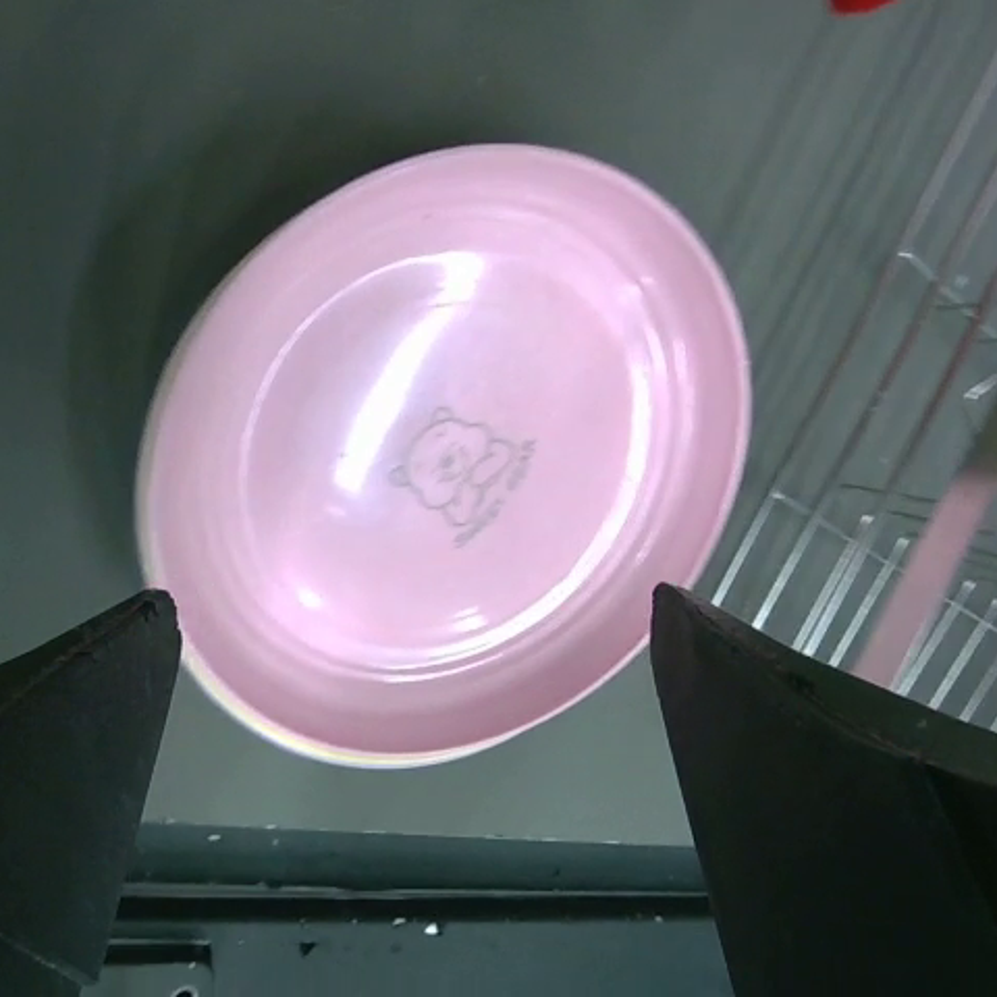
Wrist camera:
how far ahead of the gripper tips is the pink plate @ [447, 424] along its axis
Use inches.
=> ~4.4 in.
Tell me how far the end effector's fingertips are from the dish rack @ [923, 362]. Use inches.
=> ~13.5 in.
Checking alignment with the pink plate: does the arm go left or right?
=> Right.
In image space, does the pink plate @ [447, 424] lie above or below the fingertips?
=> Above.
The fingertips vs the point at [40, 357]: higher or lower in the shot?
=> Lower.
